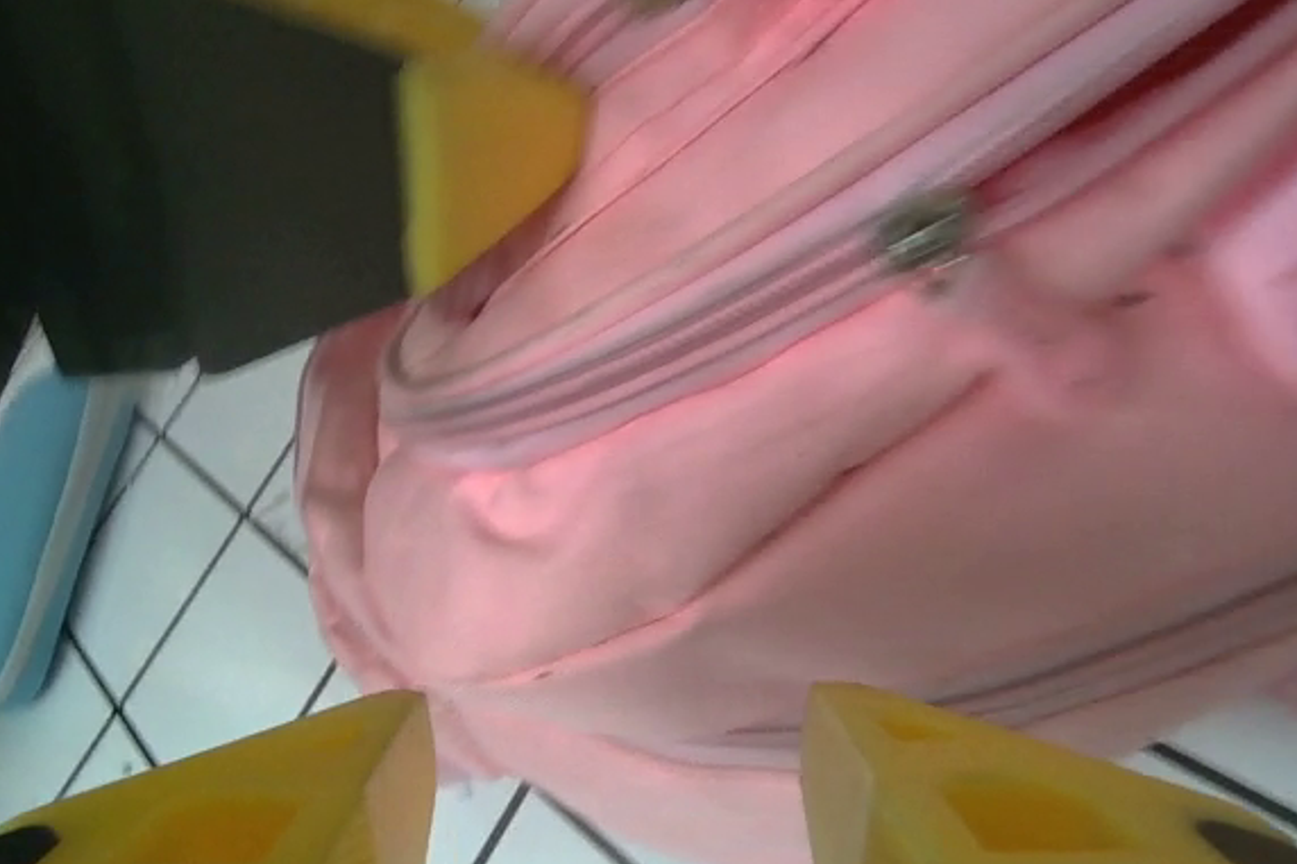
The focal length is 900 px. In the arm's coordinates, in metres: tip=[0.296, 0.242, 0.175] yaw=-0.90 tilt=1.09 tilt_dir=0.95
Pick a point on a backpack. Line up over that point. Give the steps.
Backpack: at (826, 418)
Spot straight below the gripper: (939, 858)
Error right in the picture: about 0.025 m, ignoring height (the point only appears left of the landing spot because of the viewpoint)
Error up in the picture: about 0.034 m
Picture right, in the arm's axes = (cos(yaw), sin(yaw)) = (cos(-0.90), sin(-0.90)) = (0.622, -0.783)
Picture up, in the arm's axes = (-sin(yaw), cos(yaw)) = (0.783, 0.622)
Move = error right * picture right + error up * picture up = 0.025 * (0.622, -0.783) + 0.034 * (0.783, 0.622) = (0.042, 0.002) m
Goal = tip + move = (0.296, 0.242) + (0.042, 0.002) = (0.338, 0.244) m
Distance to move = sqrt(0.042^2 + 0.002^2) = 0.042 m
Lined up before moving (within 0.02 m)? 0.042 >= 0.02, so no
